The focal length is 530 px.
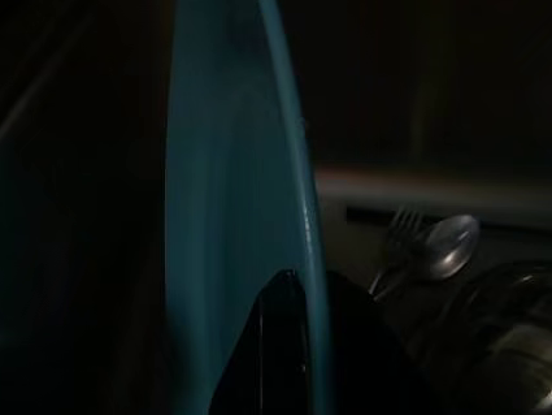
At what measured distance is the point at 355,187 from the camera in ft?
1.33

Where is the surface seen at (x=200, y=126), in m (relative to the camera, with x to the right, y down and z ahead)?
(-0.027, -0.029, 0.186)

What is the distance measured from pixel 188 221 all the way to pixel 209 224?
0.036 feet

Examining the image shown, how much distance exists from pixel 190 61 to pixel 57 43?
106 millimetres

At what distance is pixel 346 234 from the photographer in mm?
391

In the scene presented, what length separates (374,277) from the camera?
0.37 meters

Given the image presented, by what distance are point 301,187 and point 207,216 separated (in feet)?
0.42

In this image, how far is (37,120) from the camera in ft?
0.75

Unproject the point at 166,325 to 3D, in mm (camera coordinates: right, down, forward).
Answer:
(-44, 47, 209)

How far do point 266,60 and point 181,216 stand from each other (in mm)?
131

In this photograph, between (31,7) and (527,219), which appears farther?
(527,219)

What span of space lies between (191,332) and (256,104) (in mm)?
101

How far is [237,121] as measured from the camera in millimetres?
160

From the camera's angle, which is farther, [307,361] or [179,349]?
[179,349]

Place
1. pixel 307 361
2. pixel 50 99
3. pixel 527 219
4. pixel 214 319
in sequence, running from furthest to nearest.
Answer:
1. pixel 527 219
2. pixel 50 99
3. pixel 214 319
4. pixel 307 361

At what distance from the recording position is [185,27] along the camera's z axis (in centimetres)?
17.1

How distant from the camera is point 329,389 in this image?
6.7 cm

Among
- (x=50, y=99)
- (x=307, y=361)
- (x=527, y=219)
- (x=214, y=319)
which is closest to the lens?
(x=307, y=361)

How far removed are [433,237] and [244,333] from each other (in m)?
0.32

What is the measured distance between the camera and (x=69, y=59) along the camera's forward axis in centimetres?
25.1

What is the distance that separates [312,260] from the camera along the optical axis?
71 mm

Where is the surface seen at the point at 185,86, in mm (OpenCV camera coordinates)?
(-32, -43, 184)

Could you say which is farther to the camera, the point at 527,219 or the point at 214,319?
the point at 527,219
